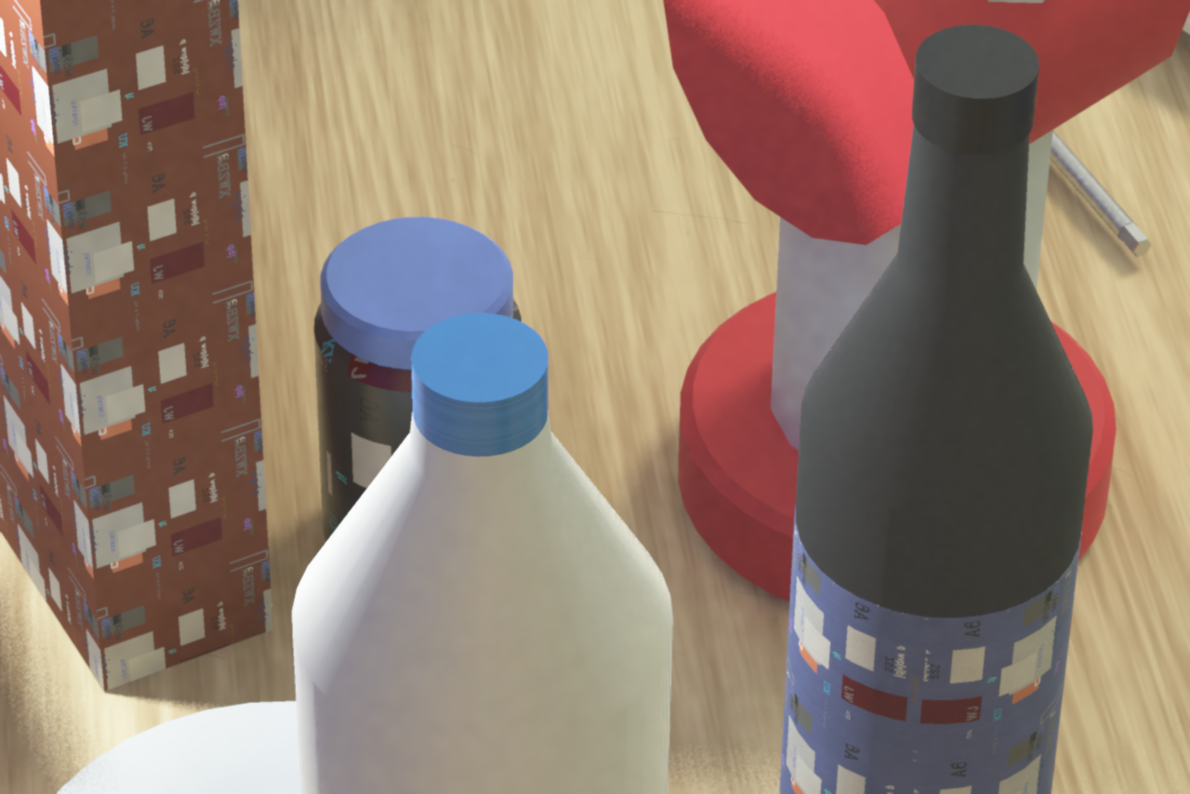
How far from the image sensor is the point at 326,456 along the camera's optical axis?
1305 mm

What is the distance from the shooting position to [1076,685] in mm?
1298

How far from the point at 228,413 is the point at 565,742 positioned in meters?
0.315

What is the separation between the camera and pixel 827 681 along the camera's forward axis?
44.82 inches

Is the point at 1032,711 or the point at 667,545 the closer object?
the point at 1032,711

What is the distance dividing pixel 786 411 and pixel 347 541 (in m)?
0.377

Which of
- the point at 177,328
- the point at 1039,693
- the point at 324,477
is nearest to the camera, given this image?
the point at 1039,693

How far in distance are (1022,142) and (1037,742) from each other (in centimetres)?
19.4

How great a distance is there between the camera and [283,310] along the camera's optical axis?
1.428 meters

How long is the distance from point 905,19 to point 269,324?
1.076 feet

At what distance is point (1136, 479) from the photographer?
1369mm

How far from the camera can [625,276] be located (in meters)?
1.443

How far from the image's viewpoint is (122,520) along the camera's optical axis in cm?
125.2

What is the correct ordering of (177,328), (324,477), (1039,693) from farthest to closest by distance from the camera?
(324,477) > (177,328) > (1039,693)

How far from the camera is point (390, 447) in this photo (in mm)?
1280

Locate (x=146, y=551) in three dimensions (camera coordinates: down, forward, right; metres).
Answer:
(0.046, 1.265, -0.133)

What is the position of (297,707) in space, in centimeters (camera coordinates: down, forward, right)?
(7.2, 99.3, -6.9)

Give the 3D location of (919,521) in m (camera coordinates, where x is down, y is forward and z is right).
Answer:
(0.032, 1.084, 0.083)

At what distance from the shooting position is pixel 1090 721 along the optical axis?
4.223 feet

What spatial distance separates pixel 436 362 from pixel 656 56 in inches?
24.34

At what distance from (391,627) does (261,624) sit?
0.361m

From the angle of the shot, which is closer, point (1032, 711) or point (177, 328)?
point (1032, 711)

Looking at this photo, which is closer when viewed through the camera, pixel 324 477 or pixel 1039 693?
pixel 1039 693
